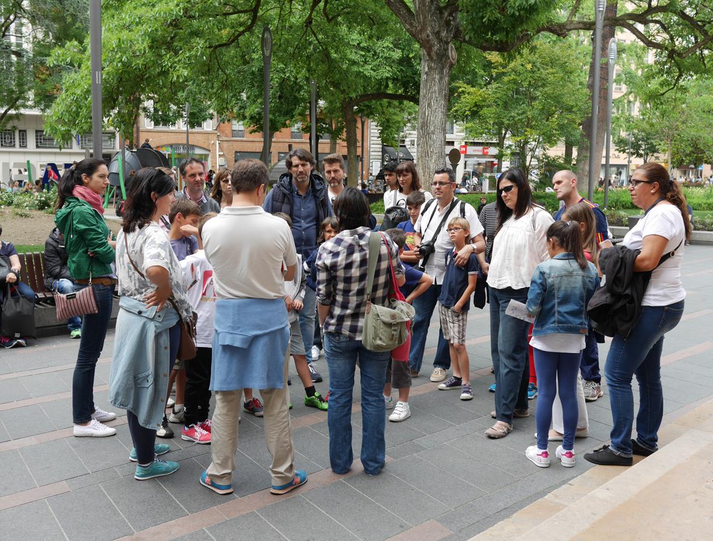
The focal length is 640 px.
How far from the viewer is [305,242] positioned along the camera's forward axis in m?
6.00

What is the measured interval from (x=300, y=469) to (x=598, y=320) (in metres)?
2.17

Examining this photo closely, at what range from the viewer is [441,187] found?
5656 mm

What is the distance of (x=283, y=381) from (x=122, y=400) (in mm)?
961

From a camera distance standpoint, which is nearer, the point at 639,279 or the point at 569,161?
the point at 639,279

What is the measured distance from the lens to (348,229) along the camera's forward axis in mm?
3957

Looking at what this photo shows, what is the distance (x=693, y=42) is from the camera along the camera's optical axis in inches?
666

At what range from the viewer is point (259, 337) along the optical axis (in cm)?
369

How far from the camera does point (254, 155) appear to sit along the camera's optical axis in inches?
2128

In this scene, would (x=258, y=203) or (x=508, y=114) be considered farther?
(x=508, y=114)

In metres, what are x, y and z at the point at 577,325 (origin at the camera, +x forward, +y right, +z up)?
(4.13, 1.43, -0.35)

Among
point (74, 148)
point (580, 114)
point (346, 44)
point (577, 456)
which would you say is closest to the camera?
point (577, 456)

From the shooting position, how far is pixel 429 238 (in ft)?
19.2

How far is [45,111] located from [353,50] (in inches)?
521

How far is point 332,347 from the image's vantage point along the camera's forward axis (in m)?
4.00

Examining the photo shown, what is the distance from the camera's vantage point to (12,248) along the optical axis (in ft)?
24.4

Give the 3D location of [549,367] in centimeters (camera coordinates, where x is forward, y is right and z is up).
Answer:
(427, 129, -65)

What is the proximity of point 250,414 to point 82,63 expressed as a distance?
488 inches

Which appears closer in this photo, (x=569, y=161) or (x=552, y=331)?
(x=552, y=331)

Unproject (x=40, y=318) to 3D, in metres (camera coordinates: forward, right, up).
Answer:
(7.53, -3.73, -0.57)

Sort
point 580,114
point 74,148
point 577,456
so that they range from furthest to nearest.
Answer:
point 74,148 → point 580,114 → point 577,456

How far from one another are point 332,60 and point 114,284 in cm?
1243

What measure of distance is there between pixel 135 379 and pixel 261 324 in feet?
2.78
